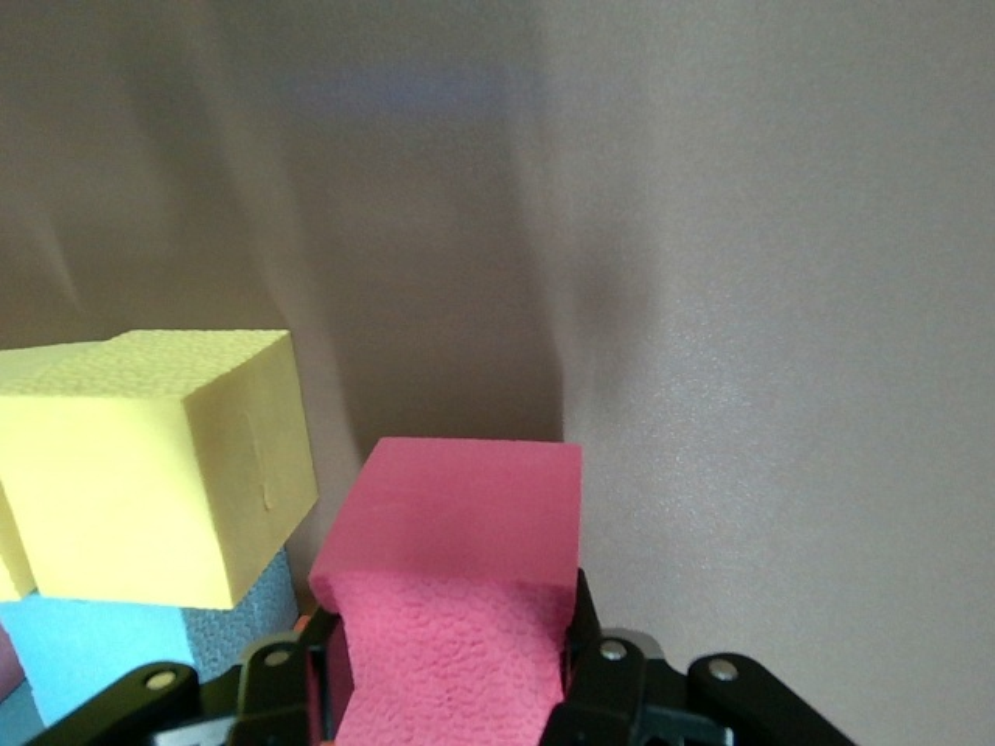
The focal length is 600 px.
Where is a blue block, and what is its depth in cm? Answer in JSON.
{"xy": [78, 645], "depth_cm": 17.5}
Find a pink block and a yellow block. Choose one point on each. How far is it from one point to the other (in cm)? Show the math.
Pink block: at (446, 563), depth ≈ 12.4 cm
Yellow block: at (157, 473), depth ≈ 15.1 cm
Gap in the image plane ≈ 7.7 cm
Depth gap = 15.1 - 12.4 = 2.7 cm
Straight-line distance = √(gap in the image plane² + depth gap²) = √(7.7² + 2.7²) = 8.2 cm
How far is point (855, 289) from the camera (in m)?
0.174
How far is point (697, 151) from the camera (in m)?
0.167
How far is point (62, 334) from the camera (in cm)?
21.2
